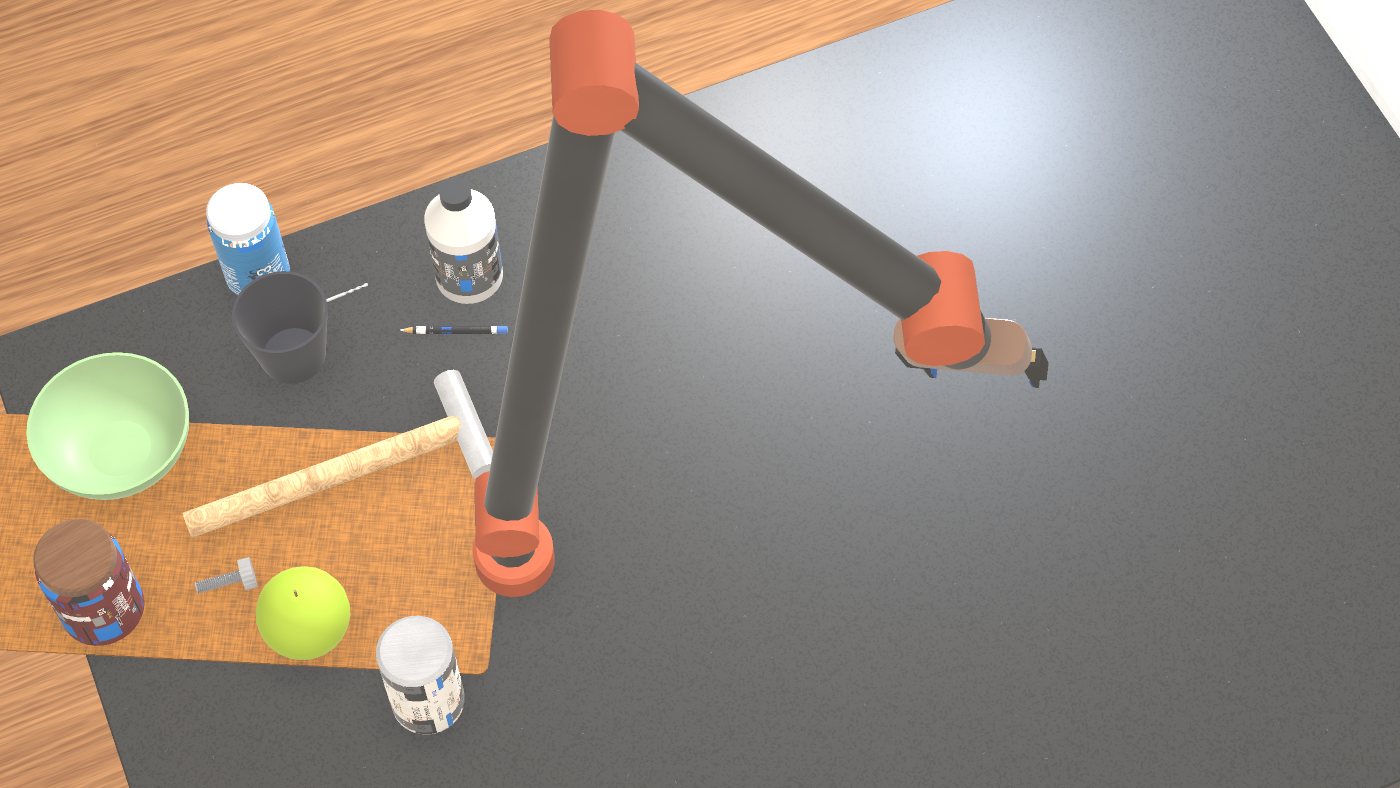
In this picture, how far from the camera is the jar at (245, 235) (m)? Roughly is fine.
2.3 meters from the camera.

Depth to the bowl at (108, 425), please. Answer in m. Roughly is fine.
Its depth is about 2.3 meters.

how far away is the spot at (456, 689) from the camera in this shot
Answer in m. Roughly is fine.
2.1 meters.

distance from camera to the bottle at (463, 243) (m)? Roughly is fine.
Looks like 2.3 meters.

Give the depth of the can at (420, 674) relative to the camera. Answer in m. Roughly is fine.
It's 2.1 meters away.

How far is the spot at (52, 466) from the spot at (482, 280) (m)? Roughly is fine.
approx 0.4 meters

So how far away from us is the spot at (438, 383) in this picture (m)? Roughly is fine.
About 2.3 meters from the camera.

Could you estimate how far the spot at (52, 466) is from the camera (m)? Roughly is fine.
Somewhere near 2.3 meters.

